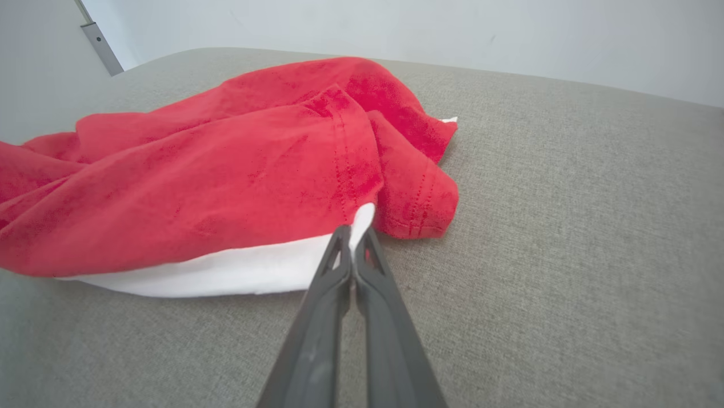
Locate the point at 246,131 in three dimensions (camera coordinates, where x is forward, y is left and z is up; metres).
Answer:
(0.152, 0.061, 0.038)

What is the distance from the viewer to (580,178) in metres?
0.174

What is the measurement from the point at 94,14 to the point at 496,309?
4.401ft

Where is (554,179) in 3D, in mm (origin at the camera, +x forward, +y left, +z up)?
(175, -121, 15)

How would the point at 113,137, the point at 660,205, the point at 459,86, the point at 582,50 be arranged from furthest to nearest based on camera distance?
the point at 582,50, the point at 459,86, the point at 113,137, the point at 660,205

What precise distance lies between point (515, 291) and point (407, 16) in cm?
54.8

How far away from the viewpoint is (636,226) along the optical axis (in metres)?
0.146

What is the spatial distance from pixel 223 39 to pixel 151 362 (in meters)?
0.808

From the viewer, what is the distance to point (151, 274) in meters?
0.147

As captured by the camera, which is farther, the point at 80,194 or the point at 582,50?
the point at 582,50

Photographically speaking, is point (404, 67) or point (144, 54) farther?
point (144, 54)

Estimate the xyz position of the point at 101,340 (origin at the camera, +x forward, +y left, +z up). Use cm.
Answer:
(13.3, 13.3, -6.9)

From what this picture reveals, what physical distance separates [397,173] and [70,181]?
6.68 inches

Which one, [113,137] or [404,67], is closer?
[113,137]

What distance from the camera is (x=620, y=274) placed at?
0.127 m

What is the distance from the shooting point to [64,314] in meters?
0.145

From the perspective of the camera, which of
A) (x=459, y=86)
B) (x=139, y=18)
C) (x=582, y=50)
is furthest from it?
(x=139, y=18)

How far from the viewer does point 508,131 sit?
0.712 ft

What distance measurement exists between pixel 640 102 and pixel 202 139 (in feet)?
1.198

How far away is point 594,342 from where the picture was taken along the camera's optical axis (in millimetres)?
108

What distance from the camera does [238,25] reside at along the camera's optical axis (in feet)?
2.256

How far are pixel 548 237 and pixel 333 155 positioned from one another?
0.120 m

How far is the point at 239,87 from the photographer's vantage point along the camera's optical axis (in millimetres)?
220
